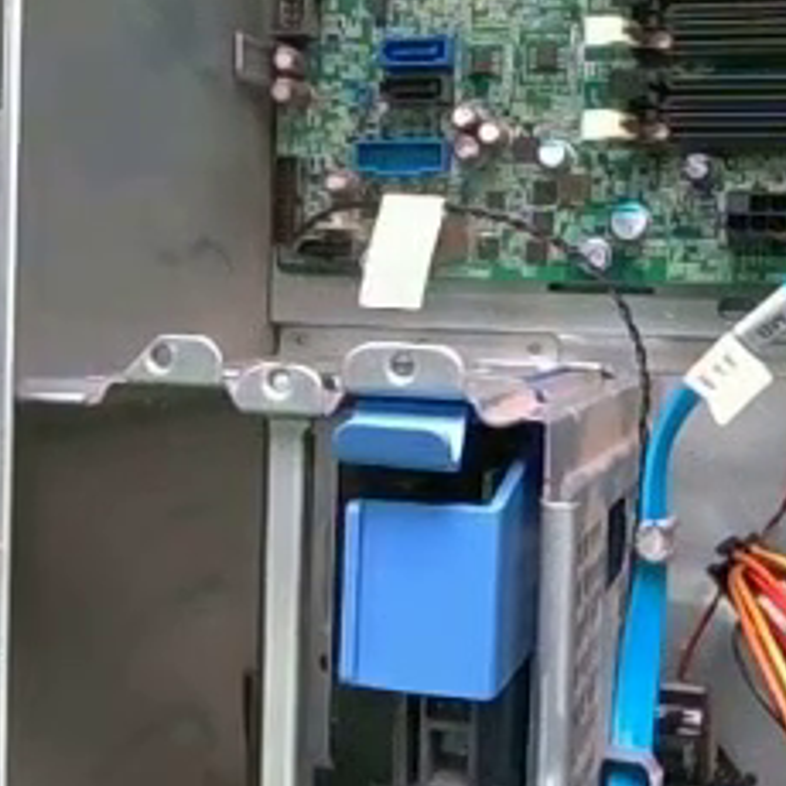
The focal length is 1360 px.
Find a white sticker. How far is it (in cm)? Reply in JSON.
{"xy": [404, 237], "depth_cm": 27.3}
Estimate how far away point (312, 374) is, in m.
0.190
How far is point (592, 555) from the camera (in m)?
0.224
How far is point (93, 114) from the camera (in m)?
0.269
